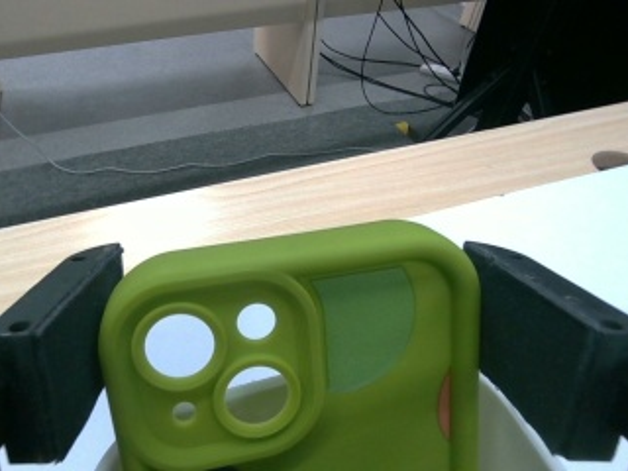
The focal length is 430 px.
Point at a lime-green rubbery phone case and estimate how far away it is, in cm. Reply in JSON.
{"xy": [334, 311], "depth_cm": 8.2}
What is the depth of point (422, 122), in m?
1.603
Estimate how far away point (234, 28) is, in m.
1.443
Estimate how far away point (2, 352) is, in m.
0.064
